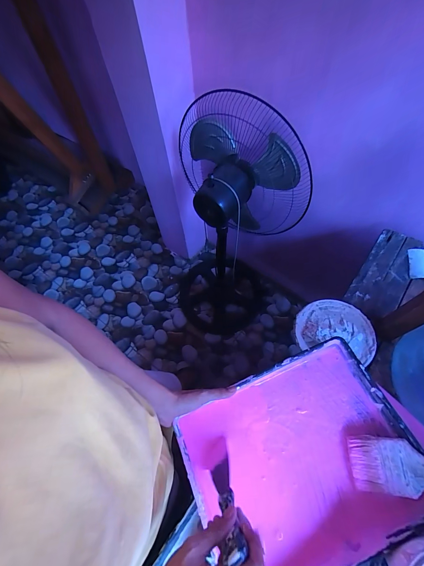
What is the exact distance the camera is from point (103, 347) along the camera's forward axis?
0.383 meters

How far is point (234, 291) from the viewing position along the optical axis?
1.500 meters

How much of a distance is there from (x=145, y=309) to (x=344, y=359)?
3.844 feet

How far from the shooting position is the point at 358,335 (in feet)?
2.052

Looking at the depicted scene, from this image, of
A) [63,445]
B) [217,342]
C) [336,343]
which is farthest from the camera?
[217,342]

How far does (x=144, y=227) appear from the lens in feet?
5.788

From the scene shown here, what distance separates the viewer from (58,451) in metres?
0.191

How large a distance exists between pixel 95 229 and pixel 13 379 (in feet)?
5.934

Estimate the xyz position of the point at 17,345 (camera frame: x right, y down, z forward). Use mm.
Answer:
(-132, 42, 180)

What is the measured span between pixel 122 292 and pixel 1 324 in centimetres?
142.6

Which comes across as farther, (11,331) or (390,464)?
(390,464)

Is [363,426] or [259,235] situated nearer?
[363,426]

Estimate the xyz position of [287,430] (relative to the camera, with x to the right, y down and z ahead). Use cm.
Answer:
(13.4, 26.3, 47.3)

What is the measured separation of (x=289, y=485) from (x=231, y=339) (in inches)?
37.87

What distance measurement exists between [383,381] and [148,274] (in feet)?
4.236

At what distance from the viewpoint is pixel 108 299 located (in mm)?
1547

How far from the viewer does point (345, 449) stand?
44.7 cm

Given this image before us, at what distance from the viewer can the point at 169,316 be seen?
1477 mm

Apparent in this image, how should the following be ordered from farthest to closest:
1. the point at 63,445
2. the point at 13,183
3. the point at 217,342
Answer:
1. the point at 13,183
2. the point at 217,342
3. the point at 63,445

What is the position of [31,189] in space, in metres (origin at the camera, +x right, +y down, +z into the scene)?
(-1.409, -0.729, 2.065)

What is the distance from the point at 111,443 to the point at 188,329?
1223mm

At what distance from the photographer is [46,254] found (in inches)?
68.59
